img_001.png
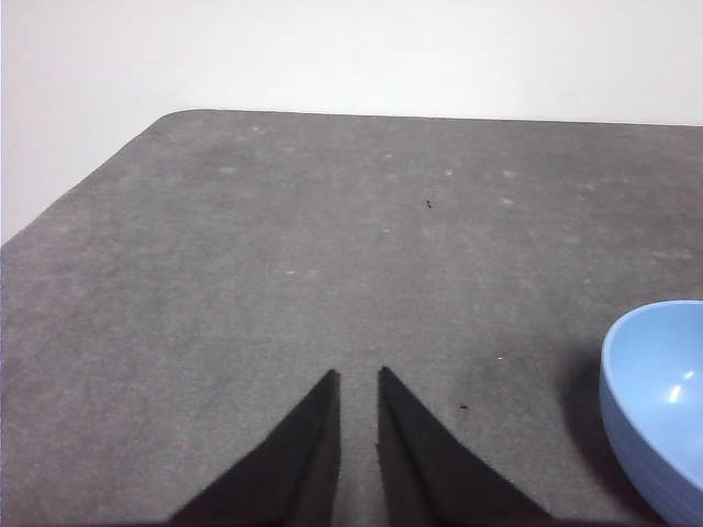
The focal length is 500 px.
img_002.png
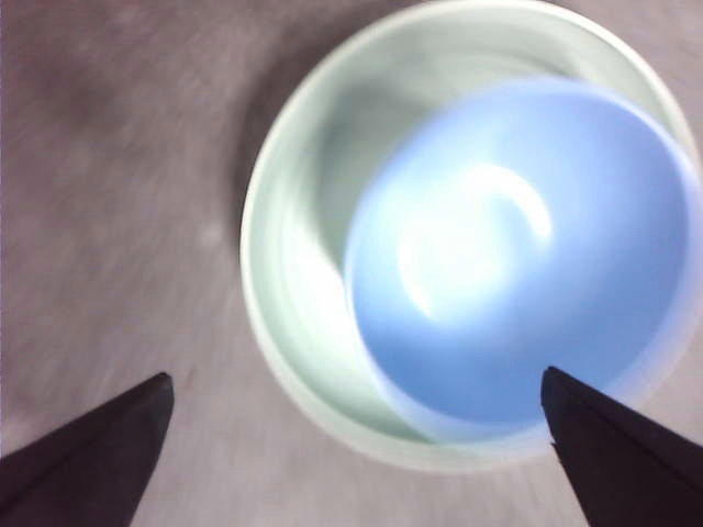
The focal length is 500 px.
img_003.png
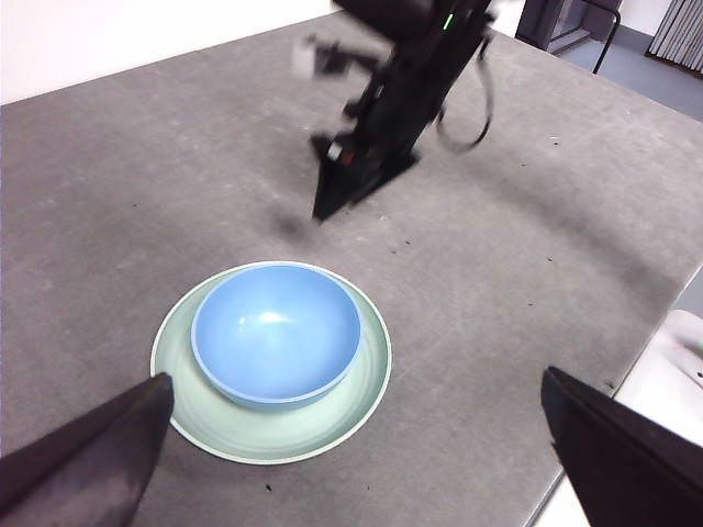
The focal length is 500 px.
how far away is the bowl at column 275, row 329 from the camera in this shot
Approximately 461 millimeters
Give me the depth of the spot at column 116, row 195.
Approximately 570 millimeters
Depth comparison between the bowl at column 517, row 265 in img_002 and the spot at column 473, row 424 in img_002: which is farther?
The bowl at column 517, row 265 in img_002
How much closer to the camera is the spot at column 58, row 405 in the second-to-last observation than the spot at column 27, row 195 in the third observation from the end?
549 millimeters
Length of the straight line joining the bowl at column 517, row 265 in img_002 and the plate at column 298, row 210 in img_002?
Approximately 104 millimeters
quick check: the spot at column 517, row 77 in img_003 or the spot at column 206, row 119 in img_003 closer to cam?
The spot at column 206, row 119 in img_003
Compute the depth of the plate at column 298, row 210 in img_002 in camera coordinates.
Approximately 211 millimeters
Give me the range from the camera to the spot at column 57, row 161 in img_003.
Approximately 598 millimeters
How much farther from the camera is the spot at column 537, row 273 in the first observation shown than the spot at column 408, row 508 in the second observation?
116 millimeters
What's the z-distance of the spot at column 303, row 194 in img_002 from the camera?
Approximately 211 millimeters
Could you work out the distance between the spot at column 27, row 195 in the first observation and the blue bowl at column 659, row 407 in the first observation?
Approximately 864 millimeters
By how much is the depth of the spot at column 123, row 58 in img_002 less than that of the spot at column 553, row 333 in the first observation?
125 millimeters
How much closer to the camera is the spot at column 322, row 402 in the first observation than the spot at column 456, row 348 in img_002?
123 millimeters
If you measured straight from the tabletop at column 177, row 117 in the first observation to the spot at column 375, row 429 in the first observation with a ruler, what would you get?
Approximately 573 millimeters
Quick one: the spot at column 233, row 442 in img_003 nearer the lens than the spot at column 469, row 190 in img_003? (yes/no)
Yes
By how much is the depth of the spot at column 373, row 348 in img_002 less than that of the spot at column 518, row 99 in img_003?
637 millimeters
